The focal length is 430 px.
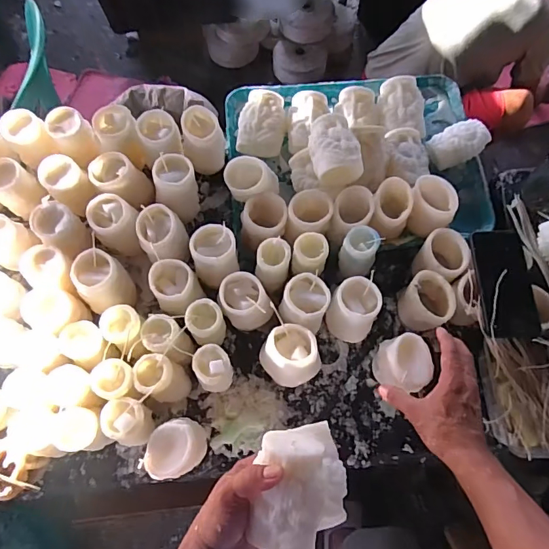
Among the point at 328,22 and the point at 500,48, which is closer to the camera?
the point at 500,48

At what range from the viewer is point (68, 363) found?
55.7 centimetres

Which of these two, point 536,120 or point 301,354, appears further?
point 536,120

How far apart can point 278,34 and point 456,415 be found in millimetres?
1587

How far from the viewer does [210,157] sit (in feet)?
2.33

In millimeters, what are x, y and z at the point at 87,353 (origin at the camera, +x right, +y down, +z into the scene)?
(-246, 104, 566)

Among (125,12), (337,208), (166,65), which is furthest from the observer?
(166,65)

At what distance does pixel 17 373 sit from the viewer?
539 millimetres

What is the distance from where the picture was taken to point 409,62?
4.160 ft

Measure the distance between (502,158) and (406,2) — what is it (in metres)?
0.66

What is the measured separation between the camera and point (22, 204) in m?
0.66

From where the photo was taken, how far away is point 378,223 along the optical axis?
0.67 meters

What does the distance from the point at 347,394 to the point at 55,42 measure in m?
1.86

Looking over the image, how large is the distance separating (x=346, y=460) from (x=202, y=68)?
1.70m

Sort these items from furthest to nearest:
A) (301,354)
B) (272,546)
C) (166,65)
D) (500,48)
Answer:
(166,65) > (500,48) > (301,354) > (272,546)

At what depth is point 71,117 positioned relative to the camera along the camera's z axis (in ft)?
2.21

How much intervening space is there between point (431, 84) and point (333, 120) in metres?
0.27

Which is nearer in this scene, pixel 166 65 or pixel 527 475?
pixel 527 475

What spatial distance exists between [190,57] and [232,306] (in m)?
1.53

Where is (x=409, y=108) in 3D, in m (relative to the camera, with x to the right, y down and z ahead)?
(0.234, -0.288, 0.747)

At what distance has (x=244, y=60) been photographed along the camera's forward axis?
1686 millimetres

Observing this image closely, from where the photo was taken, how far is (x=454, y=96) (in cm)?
80.3

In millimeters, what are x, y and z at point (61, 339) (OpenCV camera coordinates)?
(-279, 86, 565)
